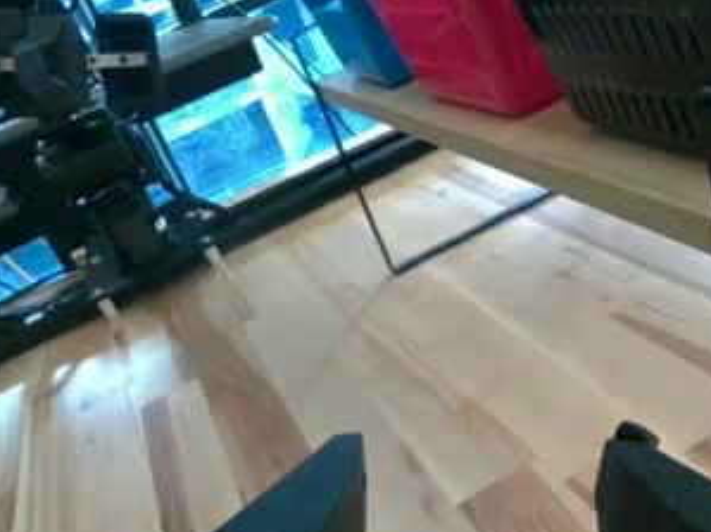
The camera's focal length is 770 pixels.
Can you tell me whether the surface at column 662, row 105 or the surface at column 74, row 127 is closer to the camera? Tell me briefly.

Going with the surface at column 662, row 105.

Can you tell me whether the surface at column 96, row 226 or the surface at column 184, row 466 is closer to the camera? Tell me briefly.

Going with the surface at column 184, row 466.

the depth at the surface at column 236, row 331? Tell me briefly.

It's 59.1 cm away.

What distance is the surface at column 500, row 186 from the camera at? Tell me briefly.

Roughly 65.0 cm from the viewpoint.

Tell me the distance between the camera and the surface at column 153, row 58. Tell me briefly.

Estimated at 57.3 cm.

